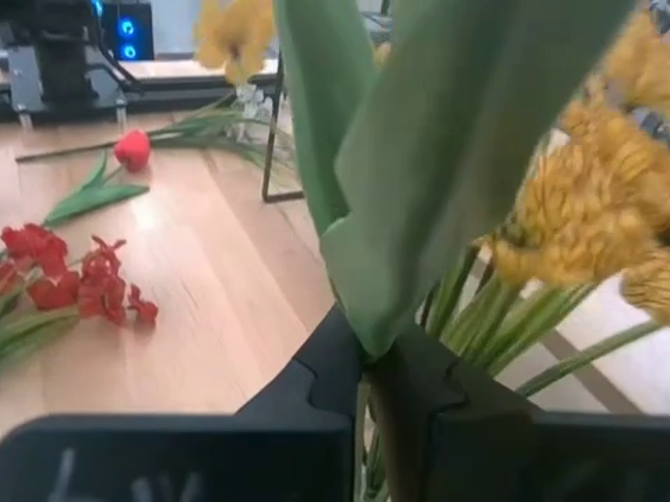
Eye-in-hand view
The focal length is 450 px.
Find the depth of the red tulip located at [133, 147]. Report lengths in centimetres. About 47.6 cm from the camera.
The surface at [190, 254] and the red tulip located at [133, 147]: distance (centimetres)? That's roughly 15.9 cm.
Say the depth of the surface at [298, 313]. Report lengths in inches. Depth: 15.0 in.
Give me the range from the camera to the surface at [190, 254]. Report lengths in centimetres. About 40.8 cm.
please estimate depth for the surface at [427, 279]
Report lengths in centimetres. Roughly 8.0 cm from the viewpoint.
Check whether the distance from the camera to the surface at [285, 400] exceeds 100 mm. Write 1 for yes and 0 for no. 0
